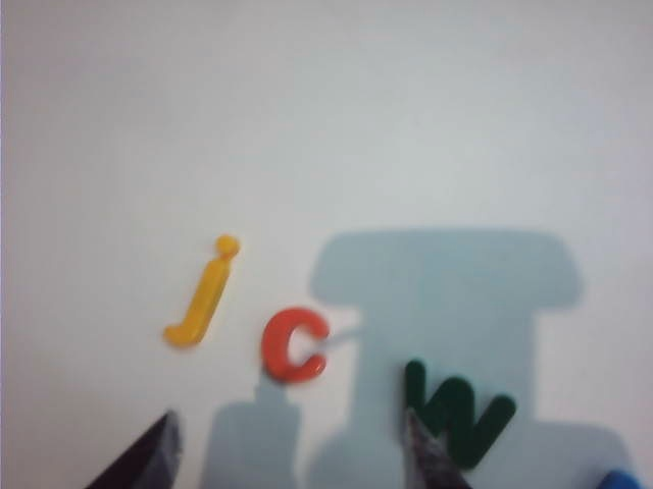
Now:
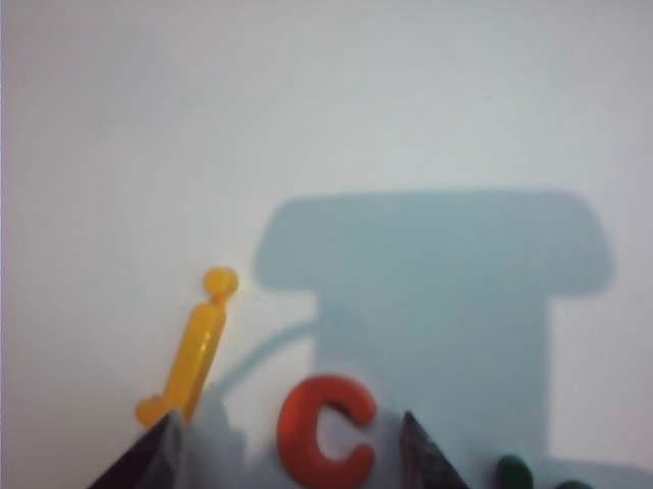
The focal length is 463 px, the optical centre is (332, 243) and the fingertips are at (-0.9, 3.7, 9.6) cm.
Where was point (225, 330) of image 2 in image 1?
[230, 279]
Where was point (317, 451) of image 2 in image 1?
[286, 357]
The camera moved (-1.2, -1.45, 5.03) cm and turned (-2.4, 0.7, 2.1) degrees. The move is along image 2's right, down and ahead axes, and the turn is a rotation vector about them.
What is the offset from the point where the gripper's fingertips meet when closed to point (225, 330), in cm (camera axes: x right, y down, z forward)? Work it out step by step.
Match in image 1: (230, 279)
Lens distortion: small
Corrected for the turn = (230, 279) rotated by (2.4, -0.7, -2.1) degrees = (225, 263)
Shift in y = 263 - 330 = -67 px
Pixels from centre = 263 - 243 = 20 px
Depth = (focal length × move down - pixels from centre × move ahead) / shift = (463 × (-1.45) - 20 × 5.03) / (-67) = (-671.35 - 100.6) / (-67) = -771.95 / (-67) = 11.5 cm
Right of the camera = (x - centre x) × depth / focal length = (225 - 332) × 11.5 / 463 = -2.7 cm
Down from the camera = (y - centre y) × depth / focal length = (330 - 243) × 11.5 / 463 = 2.2 cm
Offset = (right, down, depth) - fingertips = (-2.7, 2.2, 11.5) - (-0.9, 3.7, 9.6) = (-1.8, -1.5, 1.9) cm
If I closed now, would that point be between the fingertips? no
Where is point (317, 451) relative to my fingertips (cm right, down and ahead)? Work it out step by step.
Match in image 1: (286, 357)
Lens distortion: small
Corrected for the turn = (286, 357) rotated by (2.4, -0.7, -2.1) degrees = (285, 338)
Shift in y = 338 - 451 = -113 px
Pixels from centre = 338 - 243 = 95 px
Depth = (focal length × move down - pixels from centre × move ahead) / shift = (463 × (-1.45) - 95 × 5.03) / (-113) = (-671.35 - 477.85) / (-113) = -1149.2 / (-113) = 10.2 cm
Right of the camera = (x - centre x) × depth / focal length = (317 - 332) × 10.2 / 463 = -0.3 cm
Down from the camera = (y - centre y) × depth / focal length = (451 - 243) × 10.2 / 463 = 4.6 cm
Offset = (right, down, depth) - fingertips = (-0.3, 4.6, 10.2) - (-0.9, 3.7, 9.6) = (0.6, 0.9, 0.6) cm
If I closed now, would that point be between the fingertips? maybe
